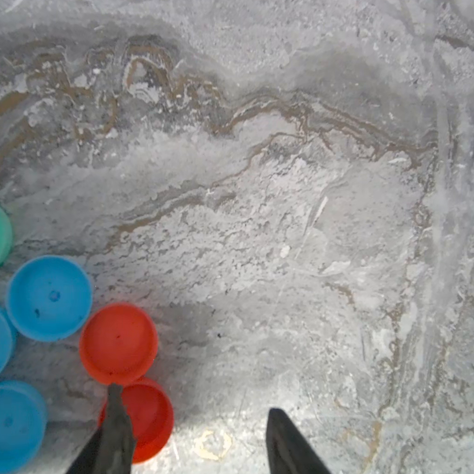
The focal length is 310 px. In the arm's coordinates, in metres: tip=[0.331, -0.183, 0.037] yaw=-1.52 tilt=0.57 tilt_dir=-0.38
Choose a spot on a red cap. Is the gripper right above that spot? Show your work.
Red cap: pixel (153, 422)
Spot straight below the gripper: (181, 393)
Error right in the picture: about -0.011 m
Error up in the picture: about -0.007 m
Picture right, in the arm's axes = (cos(yaw), sin(yaw)) = (cos(-1.52), sin(-1.52)) = (0.051, -0.999)
Picture up, in the arm's axes = (-sin(yaw), cos(yaw)) = (0.999, 0.051)
Move = error right * picture right + error up * picture up = -0.011 * (0.051, -0.999) + (-0.007) * (0.999, 0.051) = (-0.008, 0.011) m
Target = tip + move = (0.331, -0.183) + (-0.008, 0.011) = (0.323, -0.172) m
Length of the move = sqrt((-0.008)^2 + 0.011^2) = 0.014 m
Lined up (within 0.02 m)? 0.014 < 0.02, so yes
